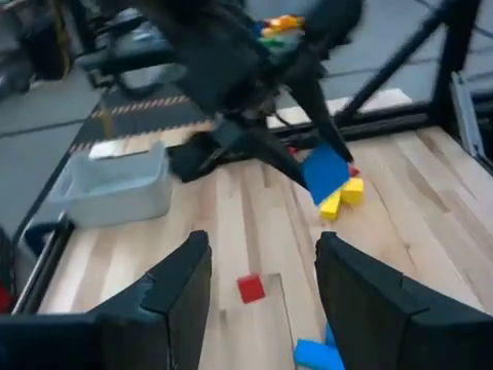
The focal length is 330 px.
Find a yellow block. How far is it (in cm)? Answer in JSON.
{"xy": [348, 196], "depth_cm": 53.1}
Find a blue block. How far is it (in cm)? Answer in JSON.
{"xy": [326, 169], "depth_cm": 25.3}
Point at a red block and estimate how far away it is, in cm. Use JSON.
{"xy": [250, 286], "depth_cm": 44.8}
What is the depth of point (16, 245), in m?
1.853
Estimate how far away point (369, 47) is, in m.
3.039
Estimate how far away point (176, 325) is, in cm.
6.4
